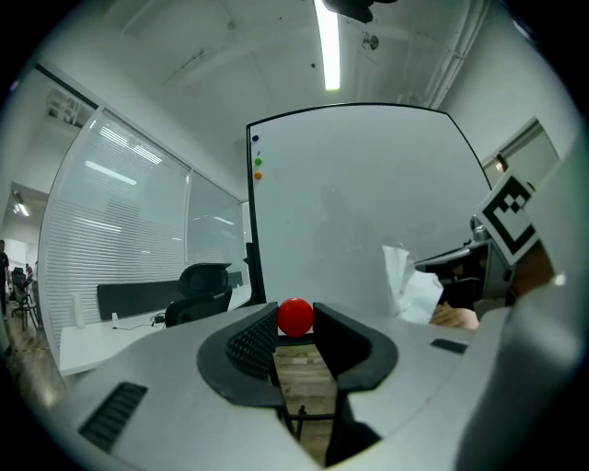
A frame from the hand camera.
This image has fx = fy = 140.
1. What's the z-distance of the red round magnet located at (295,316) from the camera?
10.1 centimeters
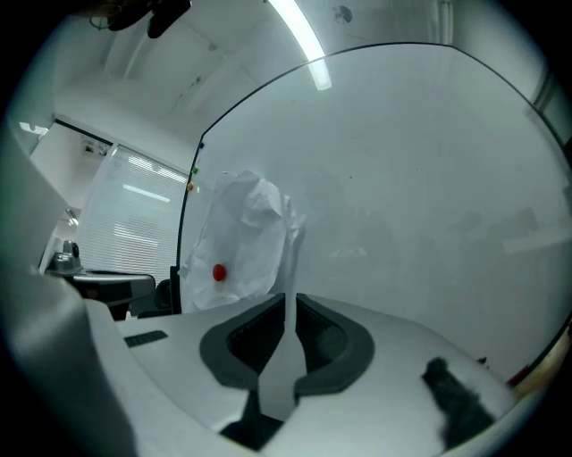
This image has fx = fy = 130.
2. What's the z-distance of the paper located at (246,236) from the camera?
20.3 centimeters
